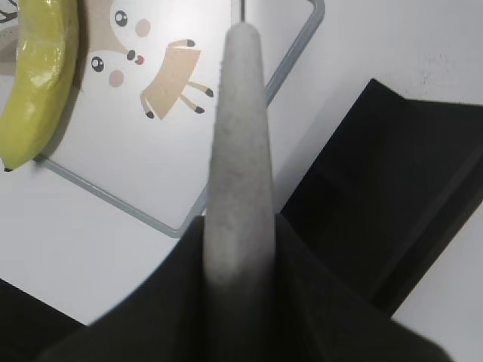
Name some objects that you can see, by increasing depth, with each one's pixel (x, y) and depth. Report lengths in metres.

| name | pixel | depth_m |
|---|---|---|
| yellow toy banana | [48, 43] | 0.250 |
| white cutting board | [118, 133] | 0.291 |

